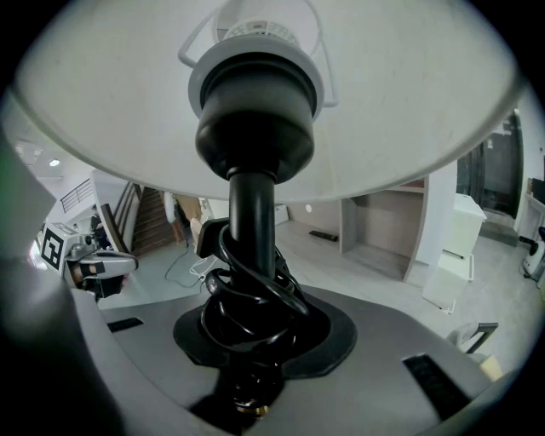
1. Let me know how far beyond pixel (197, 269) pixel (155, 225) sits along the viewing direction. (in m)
approx. 1.127 m
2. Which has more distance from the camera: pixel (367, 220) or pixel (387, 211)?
pixel (367, 220)
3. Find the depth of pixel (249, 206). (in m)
approx. 0.060 m
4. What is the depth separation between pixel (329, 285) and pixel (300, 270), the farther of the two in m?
approx. 0.098 m
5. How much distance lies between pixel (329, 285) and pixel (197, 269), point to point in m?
approx. 1.478 m
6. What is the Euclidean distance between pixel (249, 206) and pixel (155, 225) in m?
approx. 3.666 m
